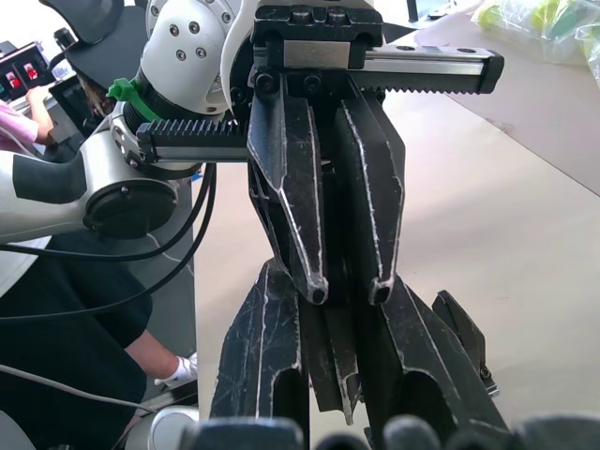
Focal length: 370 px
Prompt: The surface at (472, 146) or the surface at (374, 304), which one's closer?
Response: The surface at (374, 304).

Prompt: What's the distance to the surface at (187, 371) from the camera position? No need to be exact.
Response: 39 inches.

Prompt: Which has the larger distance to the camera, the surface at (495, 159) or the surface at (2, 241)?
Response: The surface at (495, 159).

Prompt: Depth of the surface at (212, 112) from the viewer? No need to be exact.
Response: 8 inches.

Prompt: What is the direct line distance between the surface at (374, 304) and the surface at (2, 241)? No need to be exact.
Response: 12 inches.

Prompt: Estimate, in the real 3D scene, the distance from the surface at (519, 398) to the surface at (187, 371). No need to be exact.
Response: 36 inches.

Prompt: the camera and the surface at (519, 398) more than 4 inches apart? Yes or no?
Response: Yes.

